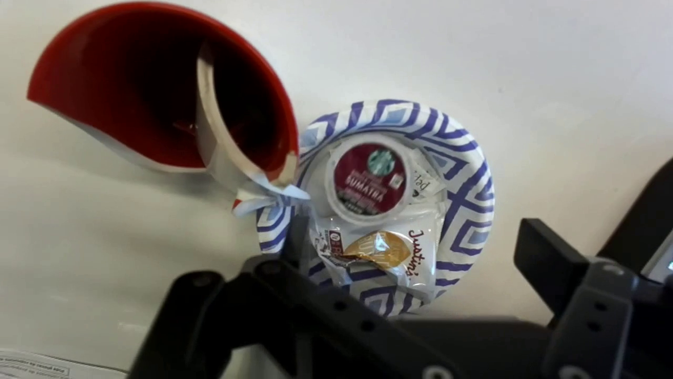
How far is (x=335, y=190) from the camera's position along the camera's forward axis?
0.26 m

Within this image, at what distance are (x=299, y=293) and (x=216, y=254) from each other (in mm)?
195

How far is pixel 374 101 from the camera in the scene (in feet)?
0.69

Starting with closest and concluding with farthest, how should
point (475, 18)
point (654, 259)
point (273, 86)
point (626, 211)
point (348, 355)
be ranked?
point (348, 355)
point (273, 86)
point (475, 18)
point (654, 259)
point (626, 211)

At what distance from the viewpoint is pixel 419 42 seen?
23.4cm

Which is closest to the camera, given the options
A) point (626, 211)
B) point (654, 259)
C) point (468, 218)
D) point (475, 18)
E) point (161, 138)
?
point (161, 138)

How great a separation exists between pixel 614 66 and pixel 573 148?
0.187 feet

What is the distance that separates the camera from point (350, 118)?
21.1 centimetres

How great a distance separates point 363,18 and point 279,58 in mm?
54

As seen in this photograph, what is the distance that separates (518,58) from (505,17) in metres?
0.03

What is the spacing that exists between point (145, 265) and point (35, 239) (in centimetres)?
7.1

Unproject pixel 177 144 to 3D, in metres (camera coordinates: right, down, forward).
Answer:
(-0.086, -0.025, 0.206)

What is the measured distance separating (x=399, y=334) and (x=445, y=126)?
16.0 cm

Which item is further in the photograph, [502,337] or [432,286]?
[432,286]

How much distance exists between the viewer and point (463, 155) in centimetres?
22.8

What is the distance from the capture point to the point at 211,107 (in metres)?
0.14

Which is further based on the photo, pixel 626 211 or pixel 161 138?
pixel 626 211

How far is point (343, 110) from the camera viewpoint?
0.21 metres

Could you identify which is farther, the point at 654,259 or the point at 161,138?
the point at 654,259

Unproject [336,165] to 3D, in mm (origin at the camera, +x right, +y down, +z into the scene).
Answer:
(-2, -16, 248)

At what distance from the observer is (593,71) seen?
25.2 centimetres

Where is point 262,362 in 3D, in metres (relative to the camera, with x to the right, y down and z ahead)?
(-0.051, 0.114, 0.257)

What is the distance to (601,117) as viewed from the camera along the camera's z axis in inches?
10.44
